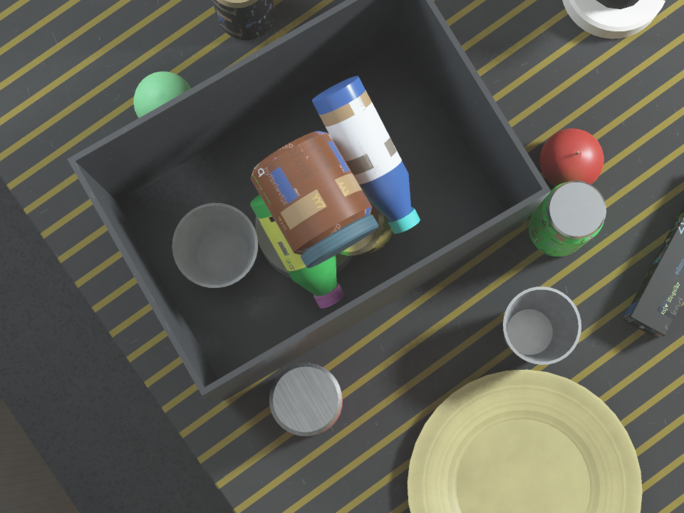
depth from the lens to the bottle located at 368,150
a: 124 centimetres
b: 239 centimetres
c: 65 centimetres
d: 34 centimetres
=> a
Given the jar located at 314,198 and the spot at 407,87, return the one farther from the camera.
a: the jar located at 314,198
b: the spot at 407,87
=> b
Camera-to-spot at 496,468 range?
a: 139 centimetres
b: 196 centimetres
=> a
